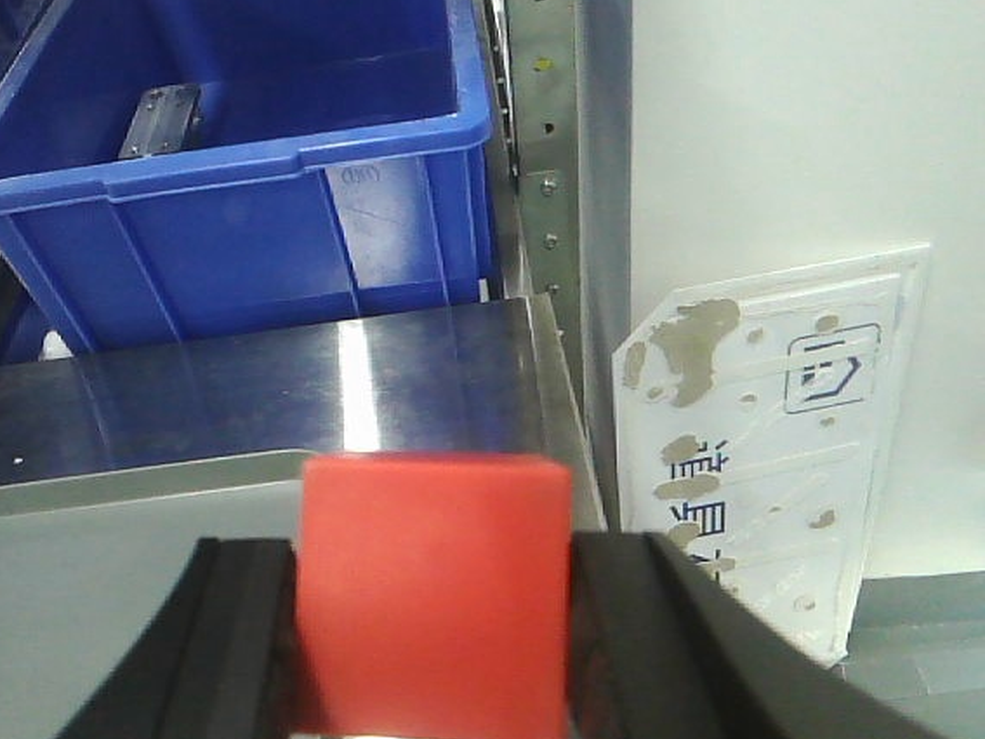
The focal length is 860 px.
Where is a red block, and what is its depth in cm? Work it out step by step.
Location: (431, 611)
Edges: (429, 737), (435, 454)
Size in pixels = √((435 − 429)² + (737 − 454)²) = 283 px
Physical size ≈ 3.6 cm
Distance = focal length × physical size / size in pixels = 860 × 3.6 / 283 = 10.9 cm
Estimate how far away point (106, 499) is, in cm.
47.7
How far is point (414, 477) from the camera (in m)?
0.103
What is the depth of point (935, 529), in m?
1.081
